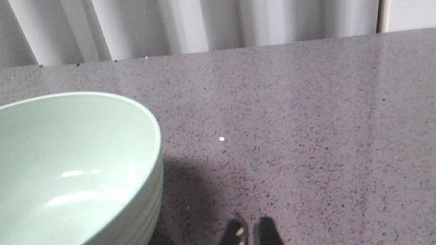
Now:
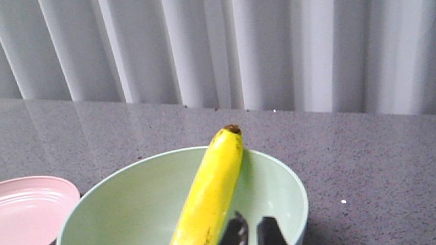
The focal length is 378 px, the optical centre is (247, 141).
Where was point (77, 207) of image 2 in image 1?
out of view
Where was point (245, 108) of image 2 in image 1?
[112, 59]
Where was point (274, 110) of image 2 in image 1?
[146, 57]
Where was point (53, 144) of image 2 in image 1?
out of view
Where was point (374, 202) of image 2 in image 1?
[252, 134]
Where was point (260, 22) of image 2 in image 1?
out of view
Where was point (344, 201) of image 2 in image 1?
[222, 139]
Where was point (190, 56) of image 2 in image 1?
[31, 4]
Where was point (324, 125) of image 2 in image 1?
[200, 65]
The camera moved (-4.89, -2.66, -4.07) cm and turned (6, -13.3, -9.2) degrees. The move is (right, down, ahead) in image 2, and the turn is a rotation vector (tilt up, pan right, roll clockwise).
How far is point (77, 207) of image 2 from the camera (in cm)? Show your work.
In image 1: out of view, so can't triangulate
Depth by eye ≈ 32.2 cm
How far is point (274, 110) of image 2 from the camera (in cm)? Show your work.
In image 1: (146, 57)
Lens distortion: small
Without the rotation = (146, 57) rotated by (-6, 13.3, 9.2) degrees = (248, 92)
Parallax in x = 248 - 274 = -26 px
Pixels from centre = 248 - 247 = 1 px
Depth = (focal length × move right - pixels from centre × move ahead) / parallax = (378 × (-4.89) - 1 × (-4.07)) / (-26) = (-1848.42 - (-4.07)) / (-26) = -1844.35 / (-26) = 70.9 cm
